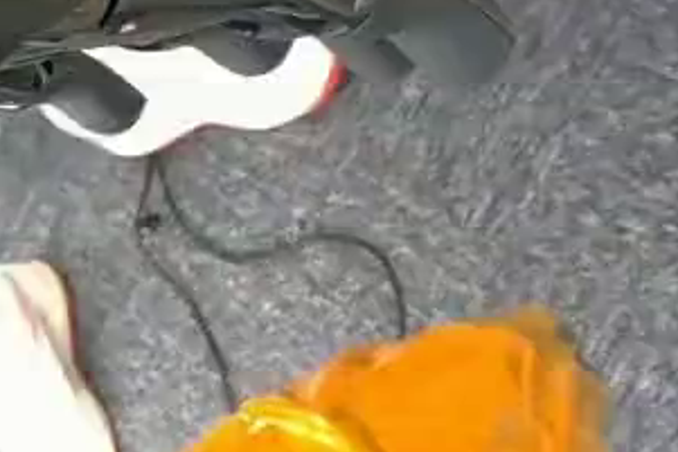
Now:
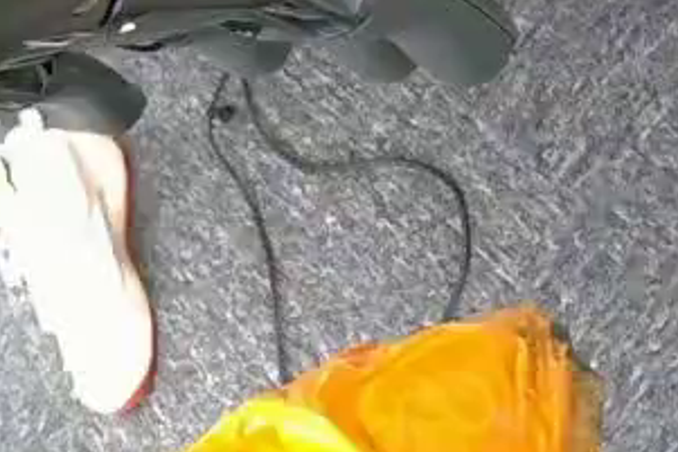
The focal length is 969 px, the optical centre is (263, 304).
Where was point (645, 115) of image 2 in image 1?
[540, 157]
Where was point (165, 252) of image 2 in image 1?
[115, 365]
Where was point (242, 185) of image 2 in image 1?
[179, 287]
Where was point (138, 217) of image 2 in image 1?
[83, 334]
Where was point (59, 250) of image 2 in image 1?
[10, 379]
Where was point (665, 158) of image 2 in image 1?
[566, 193]
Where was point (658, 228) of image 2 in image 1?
[573, 257]
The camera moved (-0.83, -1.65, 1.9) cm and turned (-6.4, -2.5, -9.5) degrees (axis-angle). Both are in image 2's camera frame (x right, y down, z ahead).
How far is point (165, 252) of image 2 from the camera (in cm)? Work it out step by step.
Match in image 1: (115, 365)
Lens distortion: small
Without the rotation = (115, 365) rotated by (6.4, 2.5, 9.5) degrees = (159, 235)
Parallax in y = 235 - 252 = -17 px
Pixels from centre = 235 - 304 = -69 px
Depth = (focal length * move down - pixels from centre * move ahead) / parallax = (969 * (-1.65) - (-69) * 1.9) / (-17) = (-1598.85 - (-131.1)) / (-17) = -1467.75 / (-17) = 86.3 cm
